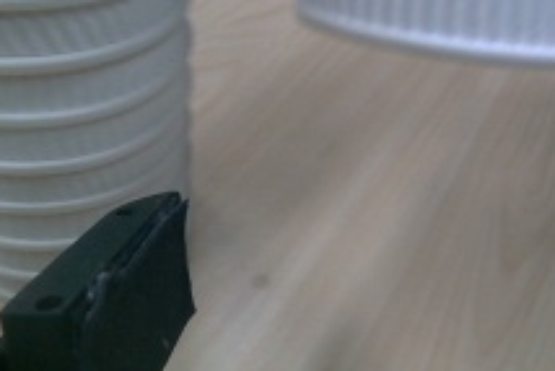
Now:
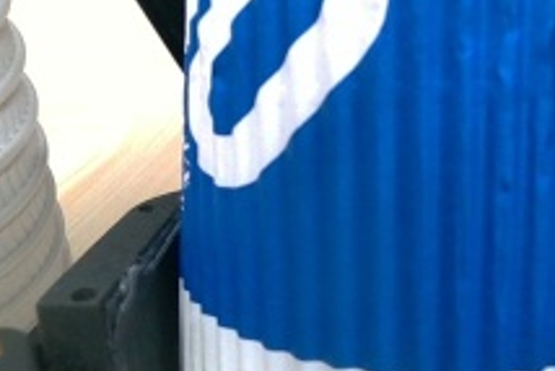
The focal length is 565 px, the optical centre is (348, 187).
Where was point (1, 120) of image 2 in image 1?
[164, 50]
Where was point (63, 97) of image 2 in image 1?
hidden
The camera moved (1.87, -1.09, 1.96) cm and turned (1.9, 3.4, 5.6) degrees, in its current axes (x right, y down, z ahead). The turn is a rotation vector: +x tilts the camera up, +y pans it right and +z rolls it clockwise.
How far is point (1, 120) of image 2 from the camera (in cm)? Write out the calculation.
Same point in image 1: (164, 50)
Lens distortion: small
Corrected for the turn = (164, 50) rotated by (-1.9, -3.4, -5.6) degrees = (116, 87)
Disparity in x = 116 − 1 = 115 px
Pixels from centre = 116 − 348 = -232 px
Depth = (focal length × move right − pixels from centre × move ahead) / disparity = (565 × 1.87 − (-232) × 1.96) / 115 = (1056.55 − (-454.72)) / 115 = 1511.27 / 115 = 13.1 cm
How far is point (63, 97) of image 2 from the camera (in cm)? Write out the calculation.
Same point in image 1: hidden, so can't triangulate
Depth ≈ 27.6 cm
